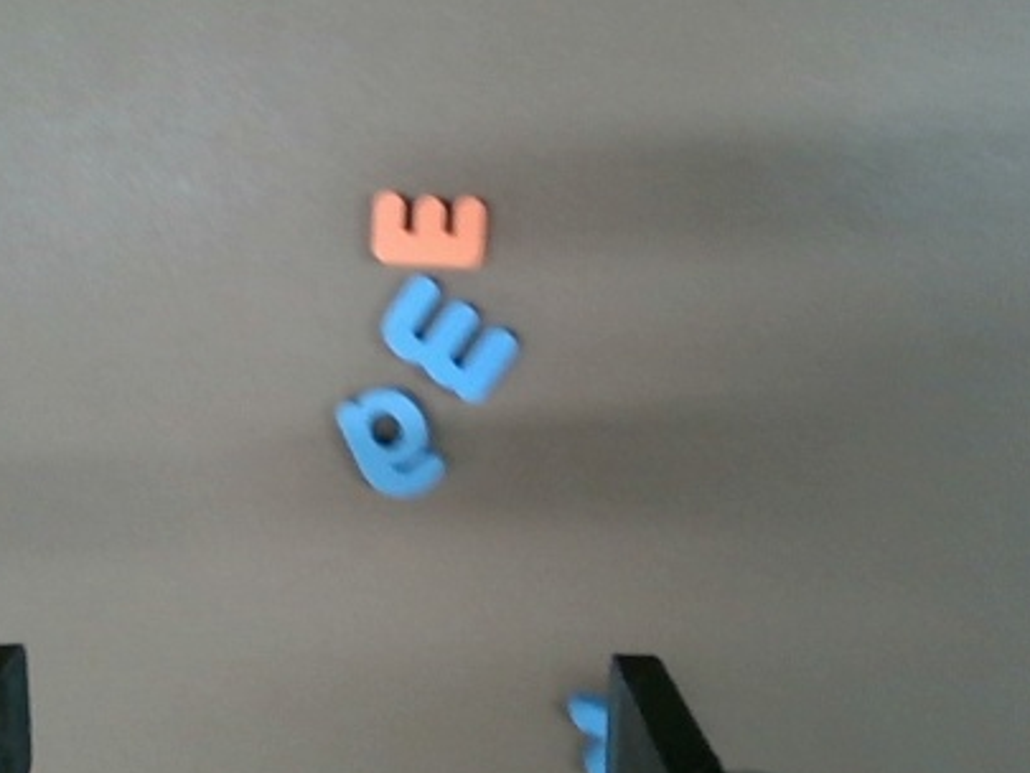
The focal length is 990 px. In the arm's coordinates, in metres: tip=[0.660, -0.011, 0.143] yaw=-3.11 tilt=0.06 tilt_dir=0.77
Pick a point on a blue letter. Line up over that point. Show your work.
Blue letter: pixel (461, 367)
Where the gripper would land: (368, 474)
Gap right in the picture ≈ 0.028 m
Gap up in the picture ≈ 0.033 m
Picture right, in the arm's axes = (cos(yaw), sin(yaw)) = (cos(-3.11), sin(-3.11)) = (-1.000, -0.032)
Picture up, in the arm's axes = (-sin(yaw), cos(yaw)) = (0.032, -1.000)
Move = gap right × picture right + gap up × picture up = 0.028 × (-1.000, -0.032) + 0.033 × (0.032, -1.000) = (-0.027, -0.034) m
Goal = tip + move = (0.660, -0.011) + (-0.027, -0.034) = (0.633, -0.045) m
Distance to move = √((-0.027)² + (-0.034)²) = 0.043 m
Lined up before the move (within 0.02 m)? 0.043 ≥ 0.02, so no
